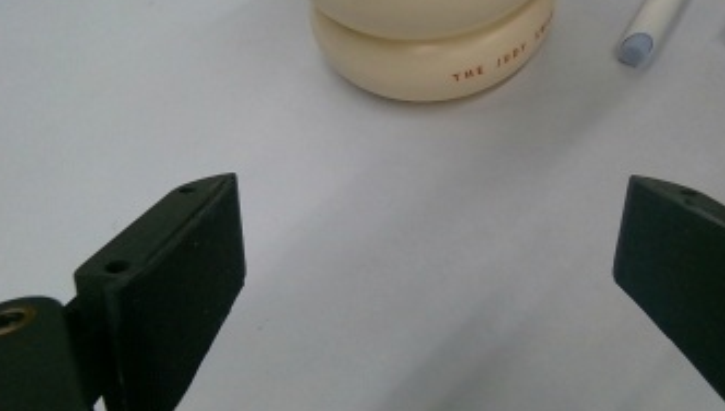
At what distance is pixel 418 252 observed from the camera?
0.539 feet

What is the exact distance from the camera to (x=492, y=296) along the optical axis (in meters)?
0.152

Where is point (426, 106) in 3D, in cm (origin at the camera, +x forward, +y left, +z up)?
(19.5, -2.7, 4.1)

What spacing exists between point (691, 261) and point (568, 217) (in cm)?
8.2

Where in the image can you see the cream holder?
(433, 16)

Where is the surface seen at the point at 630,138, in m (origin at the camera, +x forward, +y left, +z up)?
(0.170, -0.101, 0.025)

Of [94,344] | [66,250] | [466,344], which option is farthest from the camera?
[66,250]

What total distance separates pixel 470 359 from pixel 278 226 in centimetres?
8.4

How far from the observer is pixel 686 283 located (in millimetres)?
80

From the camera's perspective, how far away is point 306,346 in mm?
156

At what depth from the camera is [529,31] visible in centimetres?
17.1

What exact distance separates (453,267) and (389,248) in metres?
0.023

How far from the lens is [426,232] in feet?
0.549

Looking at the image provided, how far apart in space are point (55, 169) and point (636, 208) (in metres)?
0.227

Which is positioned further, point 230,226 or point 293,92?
point 293,92

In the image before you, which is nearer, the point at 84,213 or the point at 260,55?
the point at 84,213

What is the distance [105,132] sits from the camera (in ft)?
0.730

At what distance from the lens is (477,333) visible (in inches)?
5.80

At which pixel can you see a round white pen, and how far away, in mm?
[664, 1], 186 mm
